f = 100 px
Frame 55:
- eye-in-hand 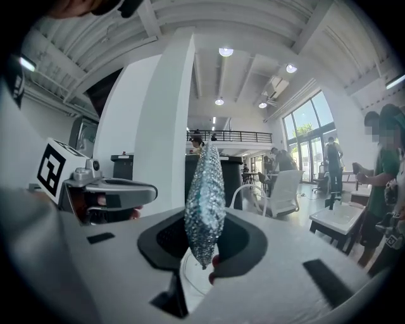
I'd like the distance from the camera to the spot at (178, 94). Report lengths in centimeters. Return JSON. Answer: {"estimate_cm": 43.4}
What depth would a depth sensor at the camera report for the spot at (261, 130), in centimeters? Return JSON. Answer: {"estimate_cm": 632.6}
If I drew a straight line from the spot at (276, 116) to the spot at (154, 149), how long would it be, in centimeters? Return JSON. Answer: {"estimate_cm": 773.6}
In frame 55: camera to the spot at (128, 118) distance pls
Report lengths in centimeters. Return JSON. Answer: {"estimate_cm": 111.2}
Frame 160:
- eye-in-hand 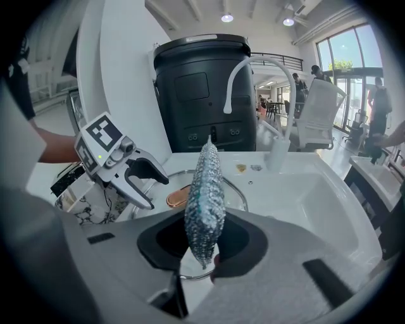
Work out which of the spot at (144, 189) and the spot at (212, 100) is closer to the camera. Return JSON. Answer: {"estimate": "spot at (144, 189)"}
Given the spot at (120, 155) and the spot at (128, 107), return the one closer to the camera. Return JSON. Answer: {"estimate": "spot at (120, 155)"}
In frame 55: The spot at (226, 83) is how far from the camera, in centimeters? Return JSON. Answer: {"estimate_cm": 474.5}
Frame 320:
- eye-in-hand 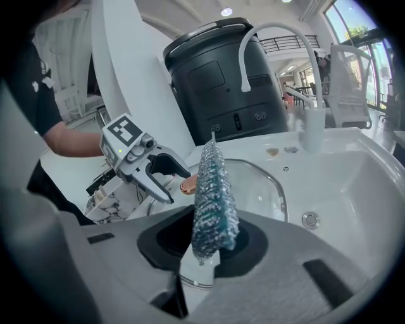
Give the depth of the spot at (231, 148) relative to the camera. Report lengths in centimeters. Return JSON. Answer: {"estimate_cm": 34.5}
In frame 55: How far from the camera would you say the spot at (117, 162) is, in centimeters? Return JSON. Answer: {"estimate_cm": 72.7}
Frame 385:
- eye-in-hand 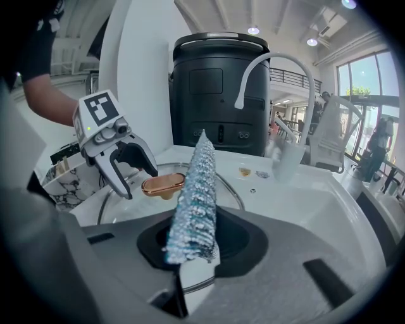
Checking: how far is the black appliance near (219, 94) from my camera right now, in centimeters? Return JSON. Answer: {"estimate_cm": 39.2}
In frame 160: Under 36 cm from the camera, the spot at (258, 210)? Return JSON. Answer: {"estimate": true}
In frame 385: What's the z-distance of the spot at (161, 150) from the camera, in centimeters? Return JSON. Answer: {"estimate_cm": 41.5}
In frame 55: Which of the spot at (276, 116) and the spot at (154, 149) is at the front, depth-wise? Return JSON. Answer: {"estimate": "spot at (154, 149)"}
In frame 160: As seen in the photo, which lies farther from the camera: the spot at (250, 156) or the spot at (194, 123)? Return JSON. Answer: {"estimate": "spot at (194, 123)"}
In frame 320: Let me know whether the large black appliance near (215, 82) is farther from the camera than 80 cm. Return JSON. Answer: {"estimate": false}
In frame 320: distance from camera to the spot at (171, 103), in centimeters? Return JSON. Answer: {"estimate_cm": 40.0}
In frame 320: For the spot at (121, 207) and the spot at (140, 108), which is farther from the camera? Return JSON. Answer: {"estimate": "spot at (121, 207)"}
